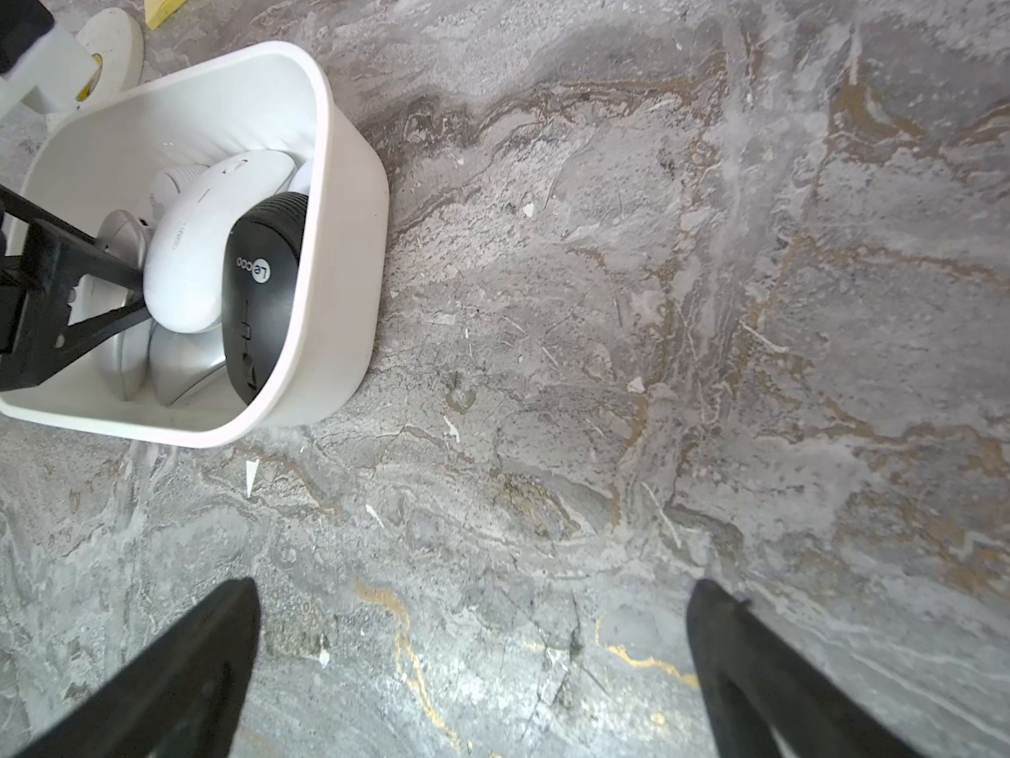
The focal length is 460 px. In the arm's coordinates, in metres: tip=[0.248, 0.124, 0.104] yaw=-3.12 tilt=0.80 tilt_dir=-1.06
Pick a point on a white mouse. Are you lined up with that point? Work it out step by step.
White mouse: at (185, 256)
Spot straight below the gripper: (580, 533)
Error right in the image ≈ -0.172 m
Error up in the image ≈ 0.113 m
Image right, in the arm's axes = (cos(yaw), sin(yaw)) = (cos(-3.12), sin(-3.12)) = (-1.000, -0.022)
Image up, in the arm's axes = (-sin(yaw), cos(yaw)) = (0.022, -1.000)
Move = error right × image right + error up × image up = -0.172 × (-1.000, -0.022) + 0.113 × (0.022, -1.000) = (0.174, -0.109) m
Target = tip + move = (0.248, 0.124) + (0.174, -0.109) = (0.422, 0.015) m
Length of the move = √(0.174² + (-0.109)²) = 0.205 m
Lined up (within 0.02 m)? 0.205 ≥ 0.02, so no
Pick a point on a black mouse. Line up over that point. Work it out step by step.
Black mouse: at (262, 250)
Spot straight below the gripper: (580, 533)
Error right in the image ≈ -0.112 m
Error up in the image ≈ 0.103 m
Image right, in the arm's axes = (cos(yaw), sin(yaw)) = (cos(-3.12), sin(-3.12)) = (-1.000, -0.022)
Image up, in the arm's axes = (-sin(yaw), cos(yaw)) = (0.022, -1.000)
Move = error right × image right + error up × image up = -0.112 × (-1.000, -0.022) + 0.103 × (0.022, -1.000) = (0.114, -0.101) m
Target = tip + move = (0.248, 0.124) + (0.114, -0.101) = (0.362, 0.023) m
Length of the move = √(0.114² + (-0.101)²) = 0.152 m
Lined up to begin with (within 0.02 m)? 0.152 ≥ 0.02, so no
